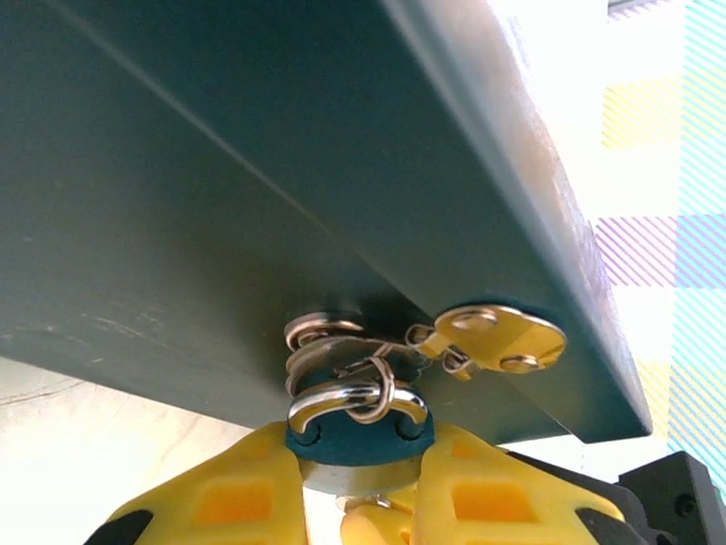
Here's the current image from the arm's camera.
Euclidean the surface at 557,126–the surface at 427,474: 42 centimeters
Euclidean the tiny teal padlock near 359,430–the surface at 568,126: 46 centimeters
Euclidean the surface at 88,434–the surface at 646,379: 62 centimeters
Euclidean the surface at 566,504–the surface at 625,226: 63 centimeters
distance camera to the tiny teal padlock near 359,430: 8 centimeters
